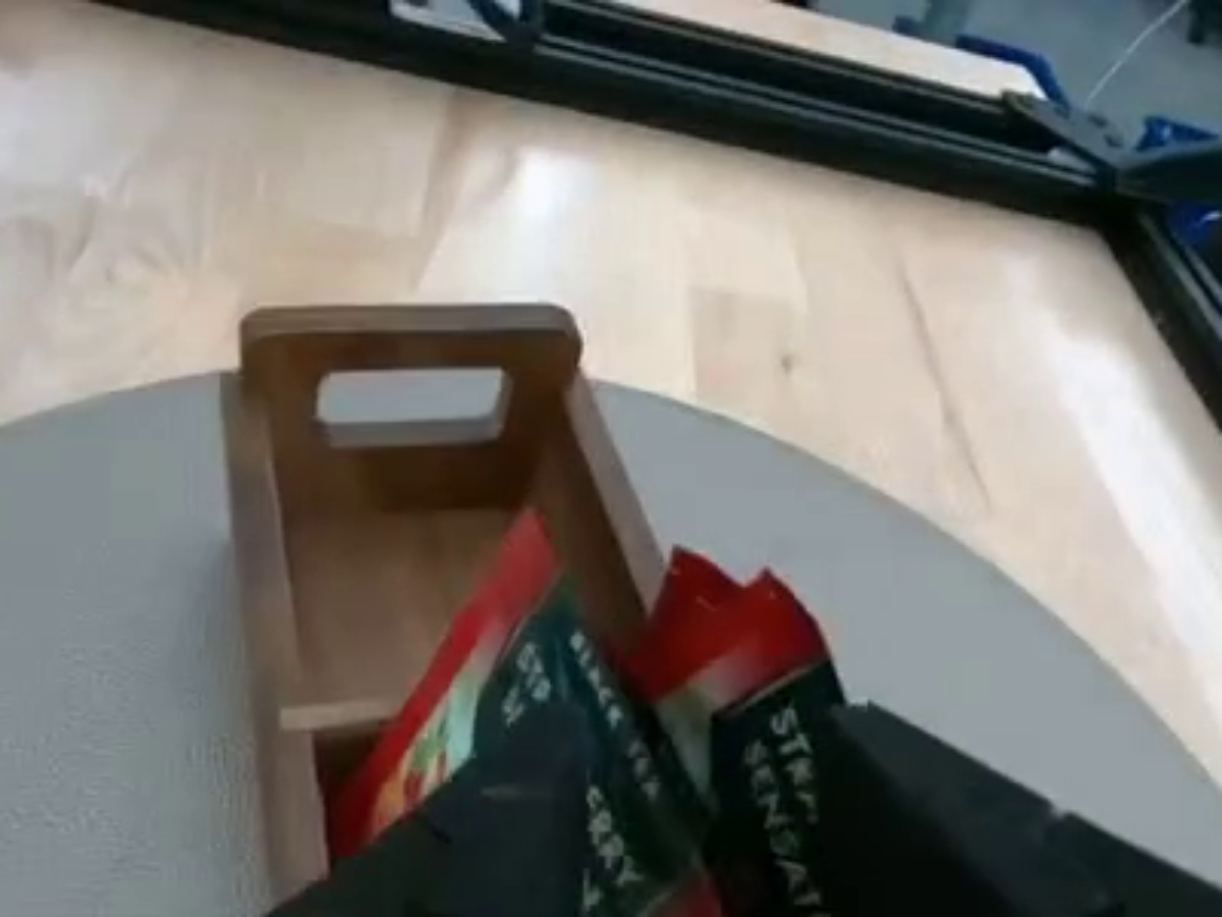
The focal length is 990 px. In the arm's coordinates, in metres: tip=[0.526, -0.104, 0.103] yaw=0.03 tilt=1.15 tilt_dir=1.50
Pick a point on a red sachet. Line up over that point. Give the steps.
Red sachet: at (759, 768)
Going straight down, the gripper lands at: (679, 760)
Error right in the image ≈ 0.008 m
Error up in the image ≈ -0.003 m
Image right, in the arm's axes = (cos(yaw), sin(yaw)) = (cos(0.03), sin(0.03)) = (1.000, 0.030)
Image up, in the arm's axes = (-sin(yaw), cos(yaw)) = (-0.030, 1.000)
Move = error right × image right + error up × image up = 0.008 × (1.000, 0.030) + (-0.003) × (-0.030, 1.000) = (0.008, -0.003) m
Target = tip + move = (0.526, -0.104) + (0.008, -0.003) = (0.534, -0.107) m
Length of the move = √(0.008² + (-0.003)²) = 0.009 m
Lined up before moving (within 0.02 m)? 0.009 < 0.02, so yes
